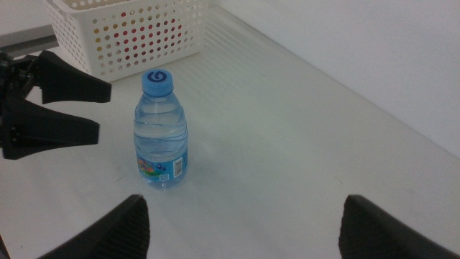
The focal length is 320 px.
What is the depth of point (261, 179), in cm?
47.3
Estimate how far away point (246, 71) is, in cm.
67.2
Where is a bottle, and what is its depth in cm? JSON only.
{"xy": [162, 137], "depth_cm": 36.5}
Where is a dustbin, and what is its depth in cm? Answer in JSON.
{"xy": [129, 36], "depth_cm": 55.1}
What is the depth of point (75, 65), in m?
0.600
